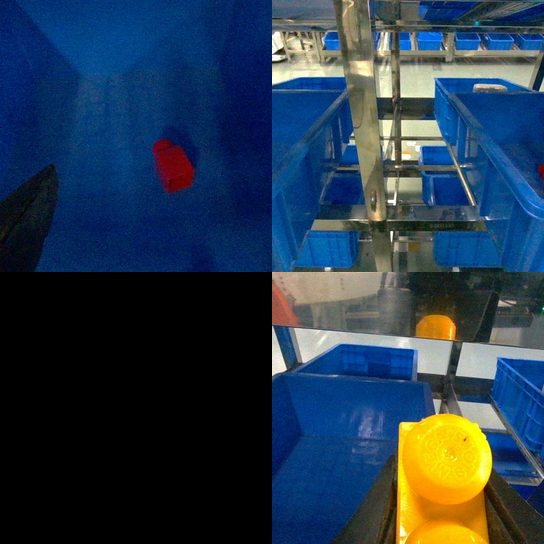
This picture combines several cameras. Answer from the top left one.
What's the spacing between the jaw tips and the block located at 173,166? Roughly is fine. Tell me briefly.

Looks like 20 cm.

